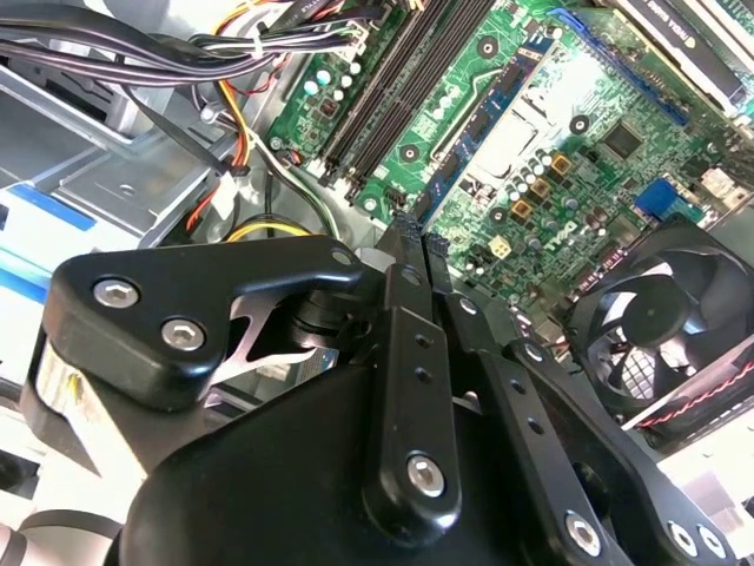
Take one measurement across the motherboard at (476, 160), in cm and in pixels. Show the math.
Actual span ≈ 26.3 cm
Opposite edges: (288, 160), (745, 160)
Span in pixels = 745 - 288 = 457 px
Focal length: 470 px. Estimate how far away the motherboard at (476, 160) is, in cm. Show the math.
Depth = focal length × actual span / span in pixels = 470 × 26.3 / 457 = 27.0 cm
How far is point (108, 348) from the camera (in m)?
0.068
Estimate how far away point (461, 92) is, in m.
0.276
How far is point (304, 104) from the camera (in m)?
0.282
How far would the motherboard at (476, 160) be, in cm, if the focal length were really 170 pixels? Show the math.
Depth = focal length × actual span / span in pixels = 170 × 26.3 / 457 = 9.8 cm
